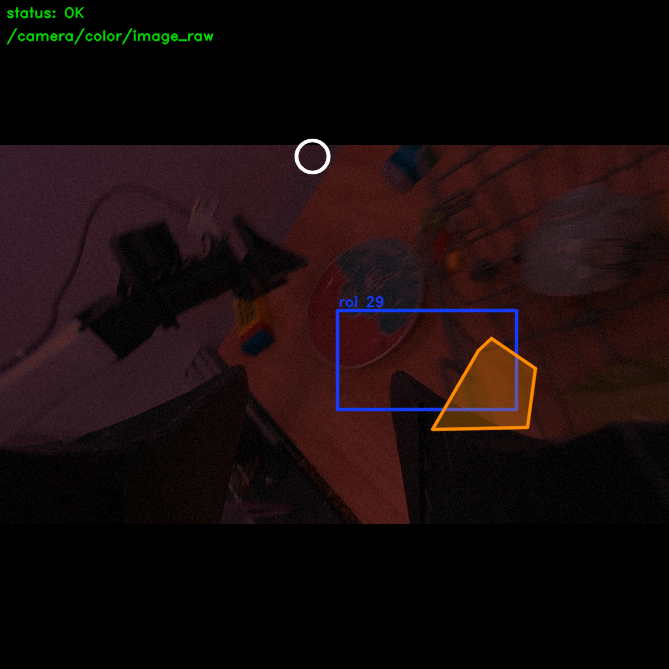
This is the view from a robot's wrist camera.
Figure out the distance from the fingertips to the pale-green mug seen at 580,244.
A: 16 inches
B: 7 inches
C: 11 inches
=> C
